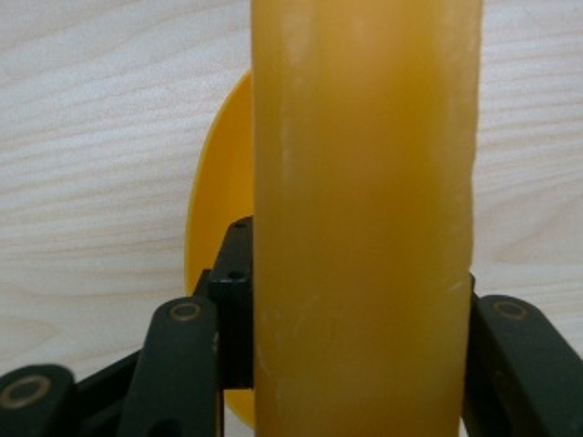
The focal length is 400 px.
From the camera, how far is the point at x=239, y=73? Tell me briefly.
In this image, the depth of the point at x=239, y=73 is roughly 0.170 m.

From the camera, how far is the point at x=44, y=132? Tell me briefly.
In this image, the depth of the point at x=44, y=132 is roughly 0.166 m.

From the camera, how far is the point at x=4, y=264? Tell me briefly.
In this image, the depth of the point at x=4, y=264 is roughly 0.170 m.

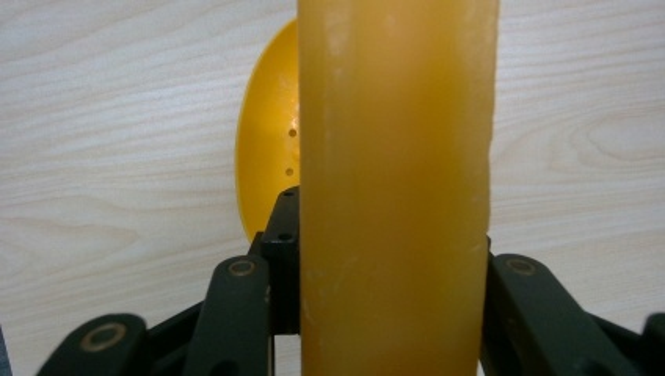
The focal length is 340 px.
From the camera, how far is the point at x=436, y=321? Tell me briefly.
In this image, the depth of the point at x=436, y=321 is roughly 0.062 m.

From the camera, how far is the point at x=207, y=159? Tell me briefly.
In this image, the depth of the point at x=207, y=159 is roughly 0.201 m.

From the camera, how far is the point at x=631, y=90? Tell me briefly.
In this image, the depth of the point at x=631, y=90 is roughly 0.222 m.

